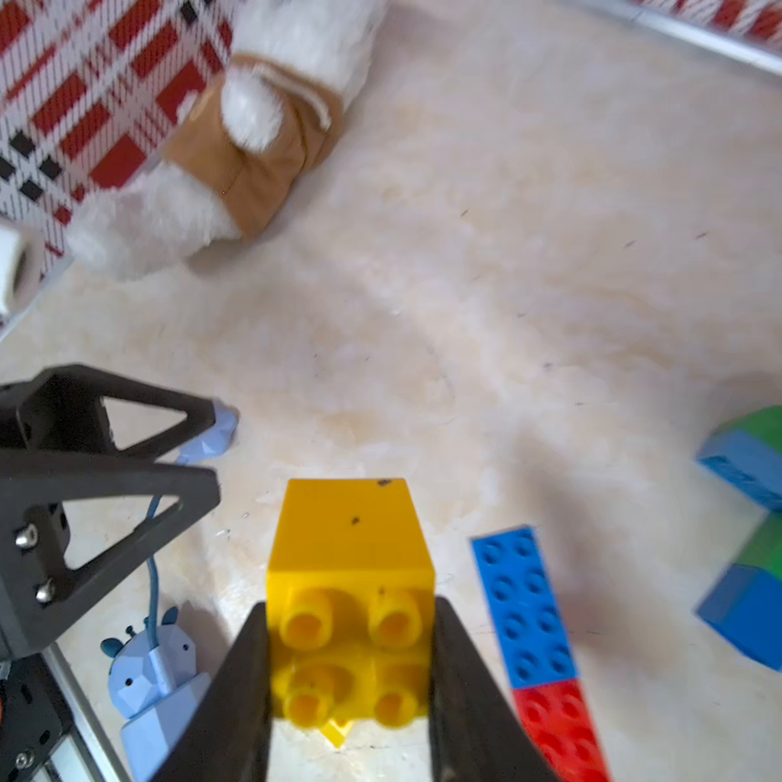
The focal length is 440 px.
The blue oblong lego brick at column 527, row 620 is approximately 30 mm in width.
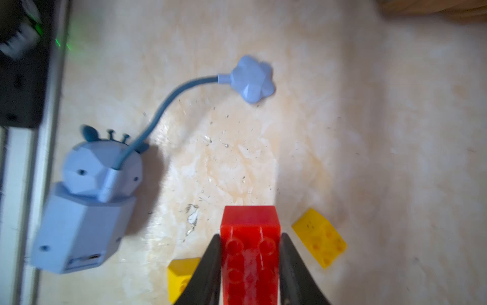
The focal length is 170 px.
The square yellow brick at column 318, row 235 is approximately 31 mm in width.
